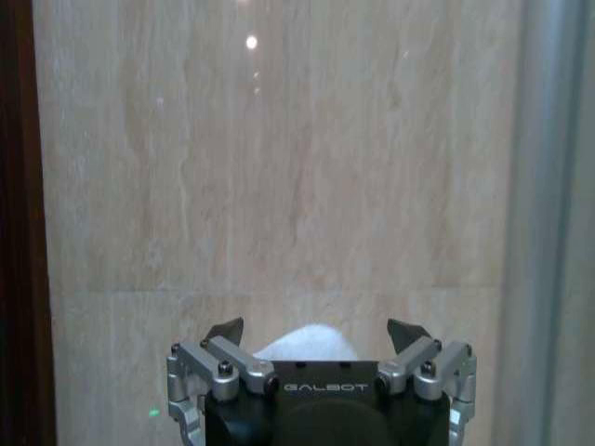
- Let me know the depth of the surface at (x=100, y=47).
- 0.291 metres.
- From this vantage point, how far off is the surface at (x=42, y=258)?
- 0.291 metres.
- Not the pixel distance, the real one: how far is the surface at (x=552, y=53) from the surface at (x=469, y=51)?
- 0.077 metres.
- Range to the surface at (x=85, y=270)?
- 0.306 metres.
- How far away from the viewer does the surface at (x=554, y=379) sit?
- 0.314 metres.
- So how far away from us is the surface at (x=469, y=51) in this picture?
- 0.323 metres.
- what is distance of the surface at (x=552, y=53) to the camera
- 0.301 metres.
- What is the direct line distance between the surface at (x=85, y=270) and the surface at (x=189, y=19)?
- 0.220 metres.
